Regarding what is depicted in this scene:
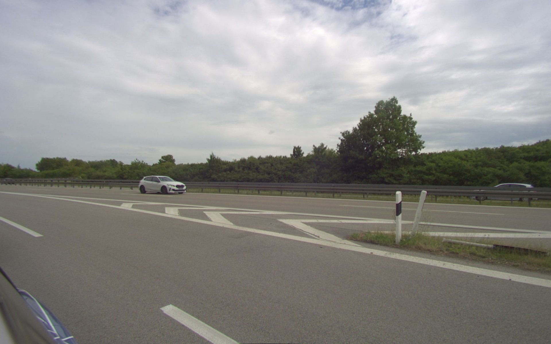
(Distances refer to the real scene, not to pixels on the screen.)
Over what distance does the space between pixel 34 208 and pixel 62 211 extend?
2.46m

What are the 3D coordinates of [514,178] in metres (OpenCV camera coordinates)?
(23.65, 0.73, 27.89)

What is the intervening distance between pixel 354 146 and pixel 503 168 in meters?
16.6

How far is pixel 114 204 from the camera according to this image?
1455 cm

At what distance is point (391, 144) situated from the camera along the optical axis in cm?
3602

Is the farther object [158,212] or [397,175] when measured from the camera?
[397,175]

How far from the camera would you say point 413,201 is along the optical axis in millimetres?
16251

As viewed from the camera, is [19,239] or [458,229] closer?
[19,239]

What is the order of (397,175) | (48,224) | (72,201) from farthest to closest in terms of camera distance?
(397,175)
(72,201)
(48,224)

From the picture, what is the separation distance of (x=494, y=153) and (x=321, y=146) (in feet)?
69.6

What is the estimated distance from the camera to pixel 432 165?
108 ft

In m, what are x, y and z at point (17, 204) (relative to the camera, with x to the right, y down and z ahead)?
(-13.27, 1.72, 14.95)

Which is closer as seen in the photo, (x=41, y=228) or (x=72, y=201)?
(x=41, y=228)

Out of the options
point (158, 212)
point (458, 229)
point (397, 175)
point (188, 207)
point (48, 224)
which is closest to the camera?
point (458, 229)

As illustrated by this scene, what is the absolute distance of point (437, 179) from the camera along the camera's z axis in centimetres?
3195

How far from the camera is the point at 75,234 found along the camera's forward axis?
716cm

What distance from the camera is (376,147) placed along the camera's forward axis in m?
36.7

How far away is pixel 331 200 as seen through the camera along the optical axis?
57.5ft

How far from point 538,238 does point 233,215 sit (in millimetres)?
8273

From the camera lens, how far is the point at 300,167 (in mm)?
43342

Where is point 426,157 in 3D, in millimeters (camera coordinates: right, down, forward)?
(19825, -1636, 36605)

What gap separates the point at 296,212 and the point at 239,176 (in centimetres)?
3674

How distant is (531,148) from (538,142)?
382 cm
